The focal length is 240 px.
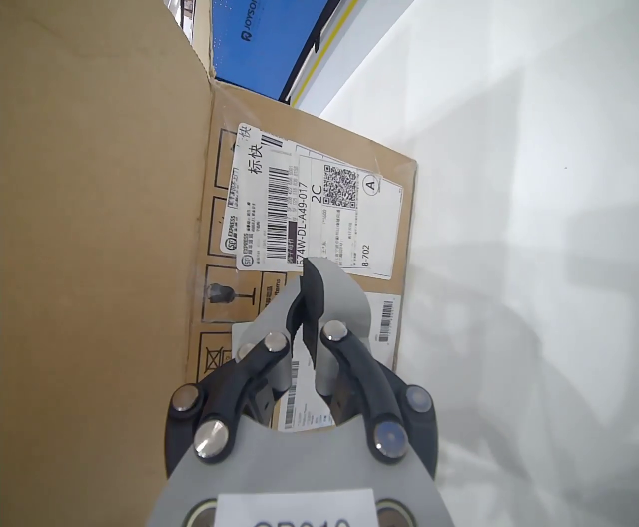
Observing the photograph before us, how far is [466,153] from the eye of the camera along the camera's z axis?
158 millimetres

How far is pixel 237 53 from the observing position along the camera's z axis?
2.156m

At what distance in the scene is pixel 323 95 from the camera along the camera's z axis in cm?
193.1

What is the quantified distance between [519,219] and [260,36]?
110.54 inches

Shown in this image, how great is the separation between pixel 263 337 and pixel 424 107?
0.218 meters

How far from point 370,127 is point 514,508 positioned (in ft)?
1.047

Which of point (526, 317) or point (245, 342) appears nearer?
point (245, 342)

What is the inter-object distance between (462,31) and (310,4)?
2464mm

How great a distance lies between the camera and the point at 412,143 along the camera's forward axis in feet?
0.666

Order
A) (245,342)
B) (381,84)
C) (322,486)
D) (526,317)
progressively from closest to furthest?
(322,486) → (245,342) → (526,317) → (381,84)

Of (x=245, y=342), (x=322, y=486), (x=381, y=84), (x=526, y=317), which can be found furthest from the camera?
(x=381, y=84)

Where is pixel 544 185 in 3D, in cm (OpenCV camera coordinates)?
(12.2, -4.2, 11.8)

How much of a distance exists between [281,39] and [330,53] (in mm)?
547

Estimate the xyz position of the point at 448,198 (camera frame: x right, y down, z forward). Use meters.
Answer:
(0.098, -0.047, 0.170)

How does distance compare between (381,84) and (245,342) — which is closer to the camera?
(245,342)

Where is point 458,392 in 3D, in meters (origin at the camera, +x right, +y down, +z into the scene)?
(0.095, 0.083, 0.155)

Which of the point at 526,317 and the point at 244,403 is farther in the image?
the point at 526,317

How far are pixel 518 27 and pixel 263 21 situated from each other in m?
2.634

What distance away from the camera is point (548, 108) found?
0.115m

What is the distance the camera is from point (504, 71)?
13.4cm

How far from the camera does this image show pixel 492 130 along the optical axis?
5.61 inches

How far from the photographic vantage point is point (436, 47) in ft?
0.593

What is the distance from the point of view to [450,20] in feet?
0.550
